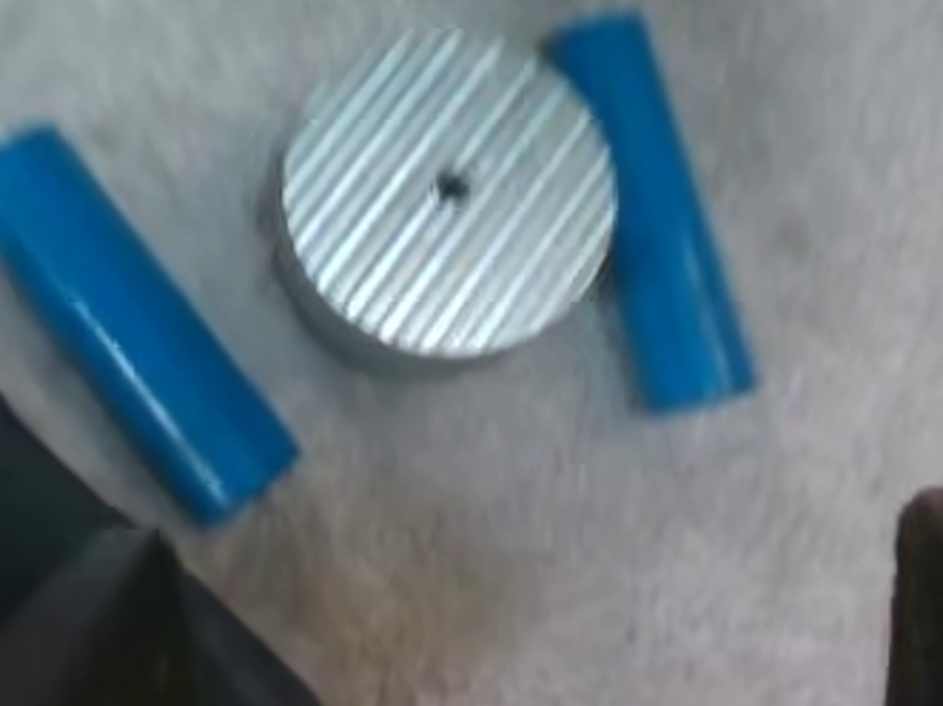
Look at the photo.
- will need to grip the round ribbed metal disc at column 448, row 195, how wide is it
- That'd be about 4.7 cm.
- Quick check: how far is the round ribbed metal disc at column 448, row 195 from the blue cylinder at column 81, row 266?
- About 5.2 cm.
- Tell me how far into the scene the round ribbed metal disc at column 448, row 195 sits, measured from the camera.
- I'd say 24.4 cm.
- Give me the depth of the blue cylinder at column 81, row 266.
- Close to 24.3 cm.
